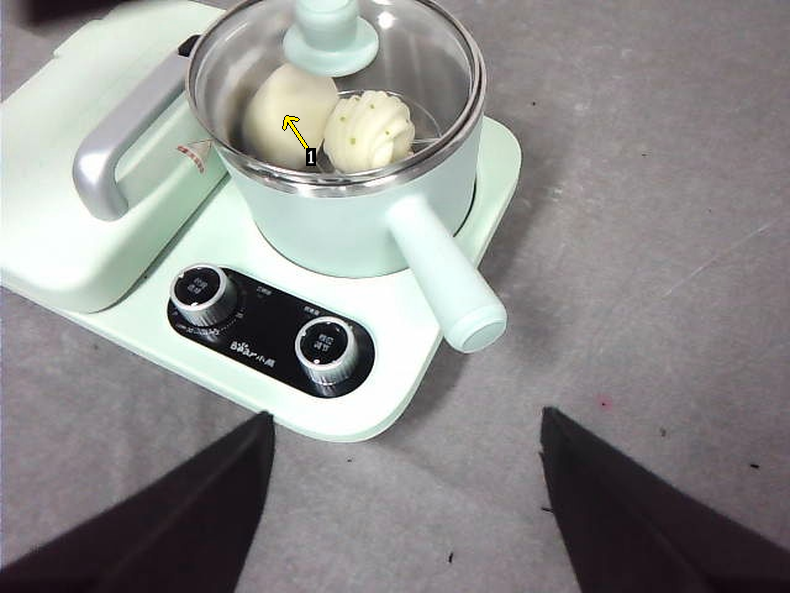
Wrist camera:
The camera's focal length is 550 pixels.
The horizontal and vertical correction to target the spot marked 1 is 0.069 metres to the left and 0.050 metres up.
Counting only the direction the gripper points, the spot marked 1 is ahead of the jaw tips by 0.237 metres.
